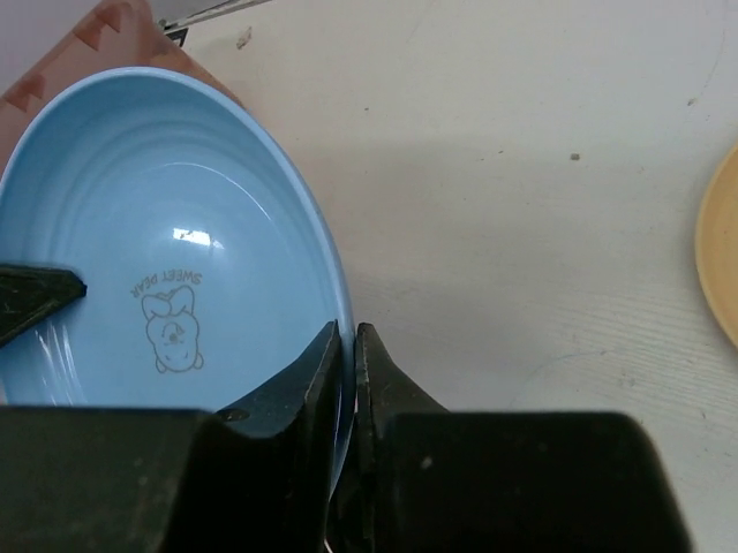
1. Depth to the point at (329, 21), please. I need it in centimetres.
around 50.7 centimetres
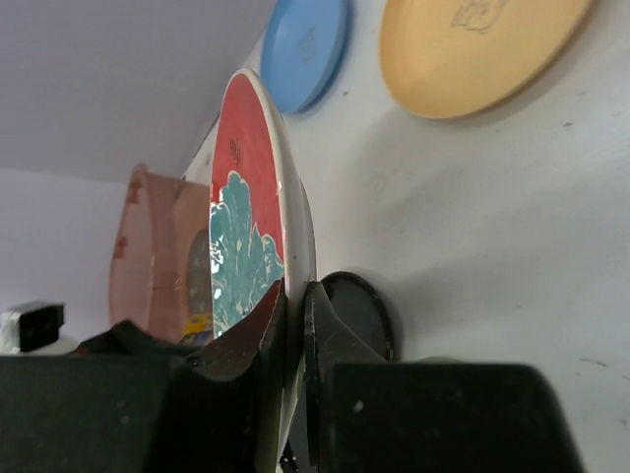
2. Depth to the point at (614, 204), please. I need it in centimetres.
around 24.4 centimetres
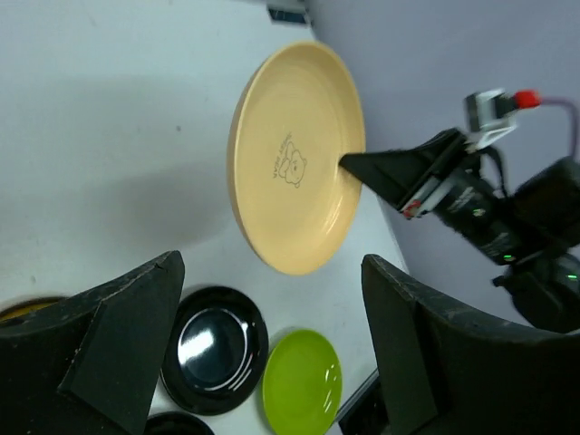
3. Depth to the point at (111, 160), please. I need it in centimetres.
around 41.7 centimetres
